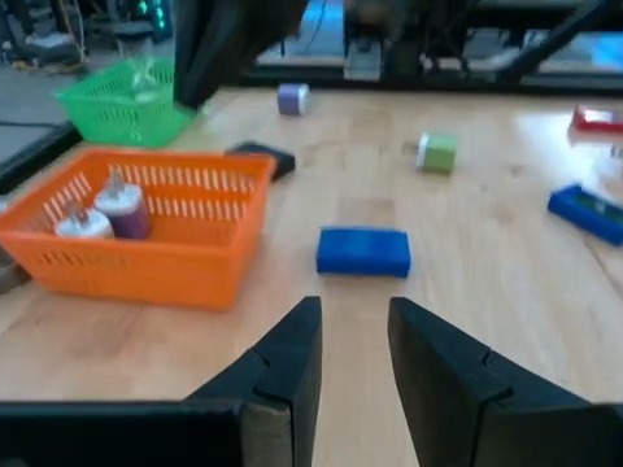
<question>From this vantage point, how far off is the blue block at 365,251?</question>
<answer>28.1 cm</answer>
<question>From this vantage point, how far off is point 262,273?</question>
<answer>29.0 cm</answer>
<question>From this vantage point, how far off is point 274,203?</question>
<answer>36.0 cm</answer>
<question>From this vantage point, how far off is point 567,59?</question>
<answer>63.2 cm</answer>
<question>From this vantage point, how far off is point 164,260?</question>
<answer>22.9 cm</answer>
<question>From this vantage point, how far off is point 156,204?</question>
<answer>33.2 cm</answer>
